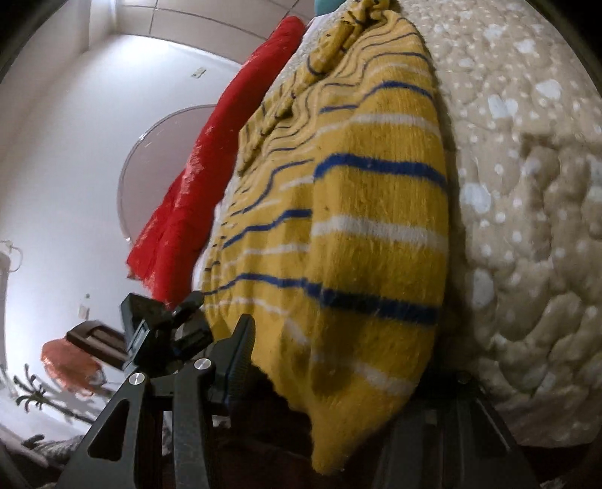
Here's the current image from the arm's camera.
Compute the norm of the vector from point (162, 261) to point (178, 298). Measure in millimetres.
119
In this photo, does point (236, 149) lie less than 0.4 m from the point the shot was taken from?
no
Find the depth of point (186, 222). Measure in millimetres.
610
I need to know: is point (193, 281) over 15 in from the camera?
yes
